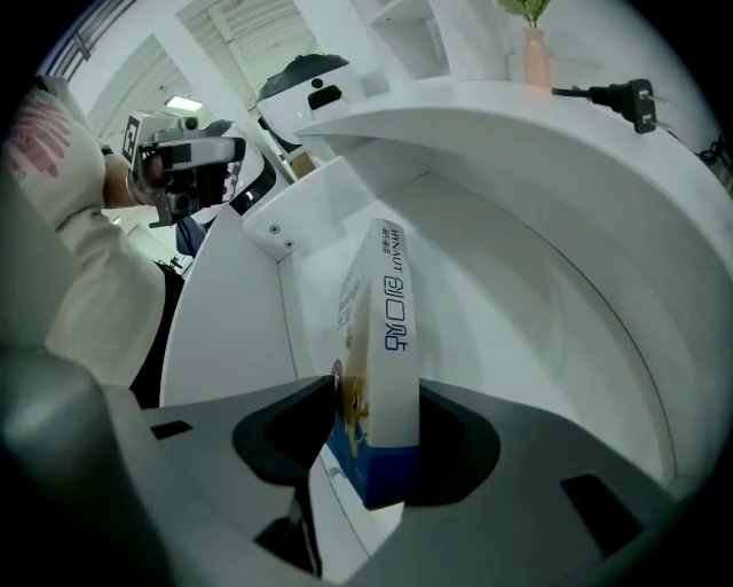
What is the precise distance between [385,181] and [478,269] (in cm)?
18.5

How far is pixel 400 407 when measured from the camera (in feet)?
0.220

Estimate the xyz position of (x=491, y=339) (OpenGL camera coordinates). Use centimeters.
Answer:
(9.4, -3.6, -10.9)

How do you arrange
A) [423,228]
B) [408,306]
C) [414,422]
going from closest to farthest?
[414,422] < [408,306] < [423,228]

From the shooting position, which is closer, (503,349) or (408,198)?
(503,349)

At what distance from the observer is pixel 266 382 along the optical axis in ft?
0.389

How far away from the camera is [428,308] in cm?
13.8

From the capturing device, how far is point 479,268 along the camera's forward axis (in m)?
0.138

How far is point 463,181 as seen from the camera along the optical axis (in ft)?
0.614

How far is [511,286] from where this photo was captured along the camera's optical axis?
120 millimetres

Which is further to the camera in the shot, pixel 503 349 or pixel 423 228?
pixel 423 228

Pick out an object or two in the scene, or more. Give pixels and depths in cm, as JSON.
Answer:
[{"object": "small white-and-blue box", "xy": [388, 333], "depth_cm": 8.3}]

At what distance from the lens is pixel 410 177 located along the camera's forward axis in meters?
0.237

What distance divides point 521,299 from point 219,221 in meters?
0.313

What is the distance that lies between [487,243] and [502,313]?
0.072m

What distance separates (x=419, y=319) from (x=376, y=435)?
0.311ft

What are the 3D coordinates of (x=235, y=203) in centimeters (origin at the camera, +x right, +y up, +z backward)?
(-70.0, 47.6, -74.6)

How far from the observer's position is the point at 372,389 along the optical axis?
69 mm
